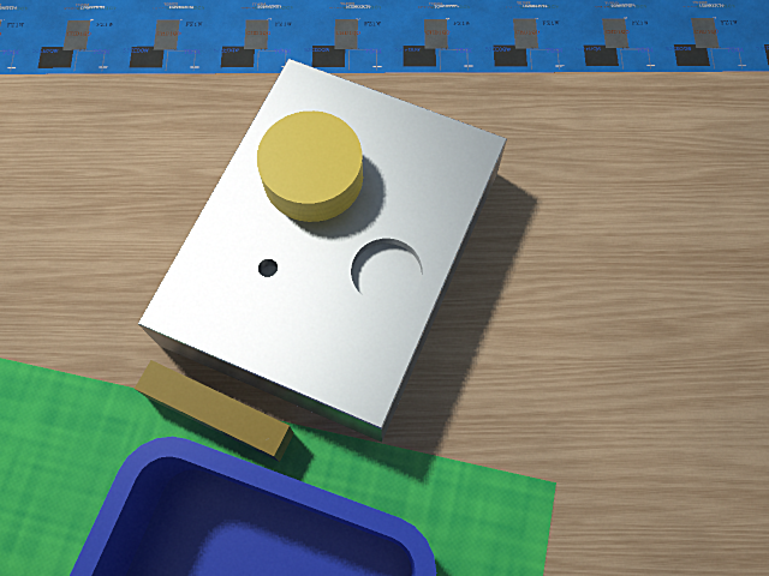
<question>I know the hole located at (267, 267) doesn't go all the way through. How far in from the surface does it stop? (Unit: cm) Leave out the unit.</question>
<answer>0.8</answer>
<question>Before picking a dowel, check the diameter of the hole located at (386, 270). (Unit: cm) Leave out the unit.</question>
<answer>3.1</answer>
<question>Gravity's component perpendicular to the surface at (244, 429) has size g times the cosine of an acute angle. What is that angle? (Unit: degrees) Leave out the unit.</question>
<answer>0</answer>
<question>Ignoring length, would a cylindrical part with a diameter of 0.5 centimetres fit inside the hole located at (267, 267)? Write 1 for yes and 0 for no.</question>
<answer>1</answer>
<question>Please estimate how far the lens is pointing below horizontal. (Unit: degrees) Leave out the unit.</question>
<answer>70</answer>
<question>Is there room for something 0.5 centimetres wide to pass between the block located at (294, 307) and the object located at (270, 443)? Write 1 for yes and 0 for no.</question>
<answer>1</answer>
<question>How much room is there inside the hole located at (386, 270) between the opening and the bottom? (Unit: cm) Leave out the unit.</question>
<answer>0.6</answer>
